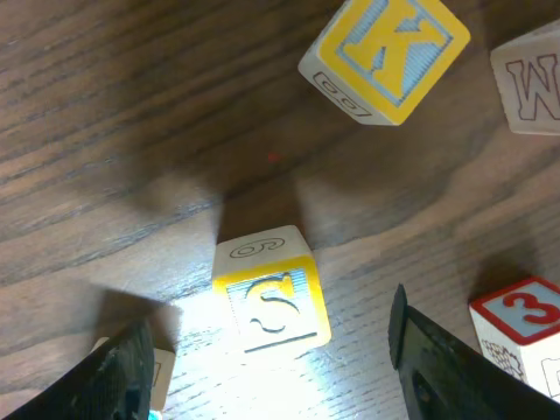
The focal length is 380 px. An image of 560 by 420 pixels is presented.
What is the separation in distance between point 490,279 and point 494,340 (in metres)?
0.02

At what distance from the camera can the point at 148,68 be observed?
0.12 meters

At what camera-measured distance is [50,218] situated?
0.12 m

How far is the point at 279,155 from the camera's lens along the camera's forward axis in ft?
0.42

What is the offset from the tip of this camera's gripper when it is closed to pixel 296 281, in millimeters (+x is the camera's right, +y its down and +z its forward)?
(9, -14, 13)

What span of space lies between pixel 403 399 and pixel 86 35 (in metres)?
0.18

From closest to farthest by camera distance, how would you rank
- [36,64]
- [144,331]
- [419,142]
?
[144,331] → [36,64] → [419,142]

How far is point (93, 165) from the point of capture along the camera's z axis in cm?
12.3

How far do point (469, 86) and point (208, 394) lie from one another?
0.488 feet

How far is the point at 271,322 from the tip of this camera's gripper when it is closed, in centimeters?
1.5

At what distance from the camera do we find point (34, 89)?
4.54 inches

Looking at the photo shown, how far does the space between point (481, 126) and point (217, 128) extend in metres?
0.09

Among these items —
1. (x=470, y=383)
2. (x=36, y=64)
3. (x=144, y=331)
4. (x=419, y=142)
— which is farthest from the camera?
(x=419, y=142)

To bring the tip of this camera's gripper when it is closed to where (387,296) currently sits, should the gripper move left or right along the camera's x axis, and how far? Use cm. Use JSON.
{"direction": "right", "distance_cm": 4.5}

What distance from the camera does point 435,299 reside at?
0.15 m

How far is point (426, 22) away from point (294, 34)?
0.04 m

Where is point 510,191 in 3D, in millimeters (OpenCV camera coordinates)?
(85, -7, 142)

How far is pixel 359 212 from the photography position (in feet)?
0.45

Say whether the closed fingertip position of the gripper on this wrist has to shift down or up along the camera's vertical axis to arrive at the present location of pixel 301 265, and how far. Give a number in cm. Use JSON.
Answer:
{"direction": "up", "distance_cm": 1.9}

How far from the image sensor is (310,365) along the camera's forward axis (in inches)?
5.88

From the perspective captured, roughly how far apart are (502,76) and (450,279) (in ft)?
0.24

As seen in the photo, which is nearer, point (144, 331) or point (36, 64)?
point (144, 331)

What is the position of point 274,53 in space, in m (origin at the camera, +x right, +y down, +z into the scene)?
(-0.002, -0.051, 0.121)

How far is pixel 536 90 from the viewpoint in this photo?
11.7 cm

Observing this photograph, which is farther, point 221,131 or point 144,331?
point 221,131

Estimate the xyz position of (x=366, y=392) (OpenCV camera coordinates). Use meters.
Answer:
(0.035, 0.074, 0.155)

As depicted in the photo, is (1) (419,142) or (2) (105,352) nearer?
(2) (105,352)
